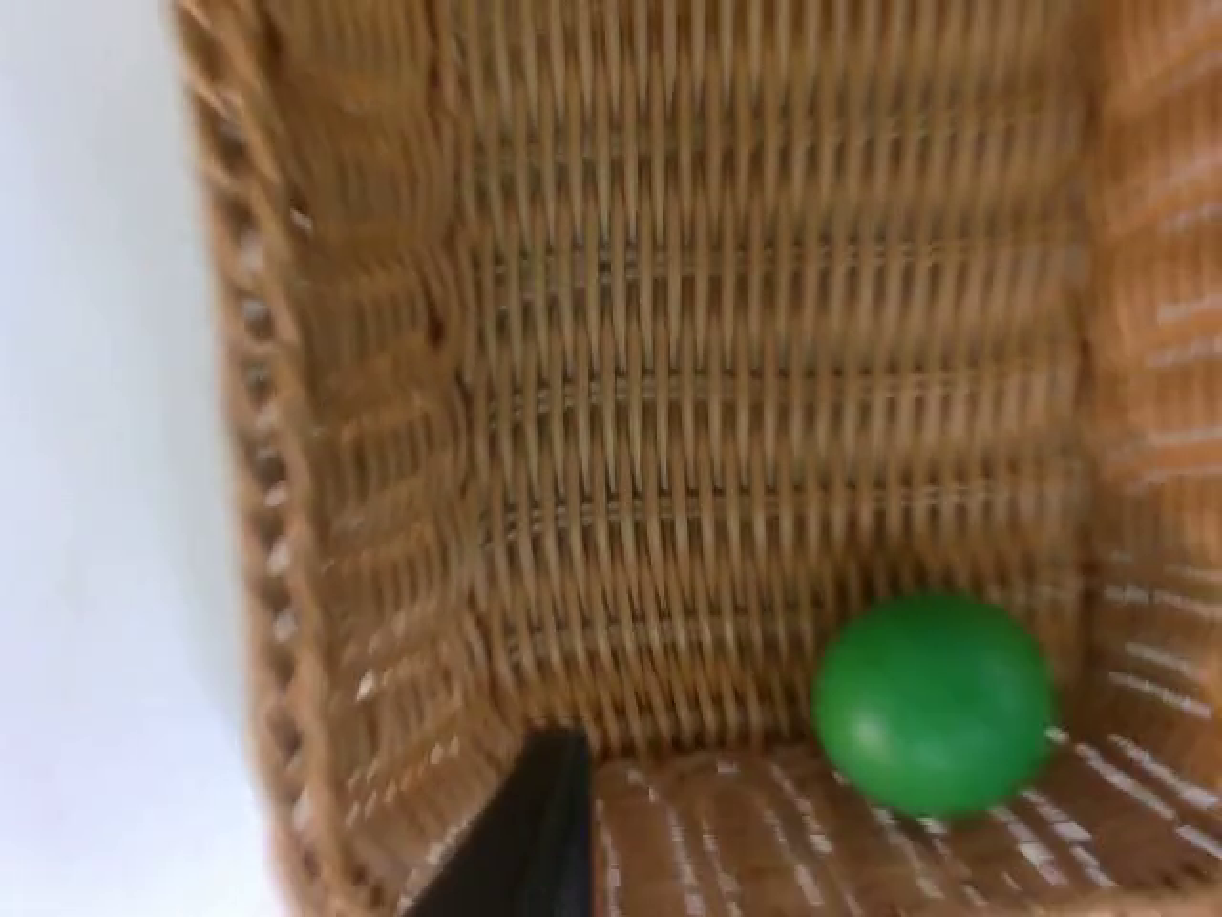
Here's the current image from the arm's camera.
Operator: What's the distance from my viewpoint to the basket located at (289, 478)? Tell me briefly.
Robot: 19.7 cm or so.
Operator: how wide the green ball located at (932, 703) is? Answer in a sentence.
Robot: I'd estimate 4.3 cm.
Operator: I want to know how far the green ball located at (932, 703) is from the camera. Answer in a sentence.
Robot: The camera is 20.5 cm from the green ball located at (932, 703).
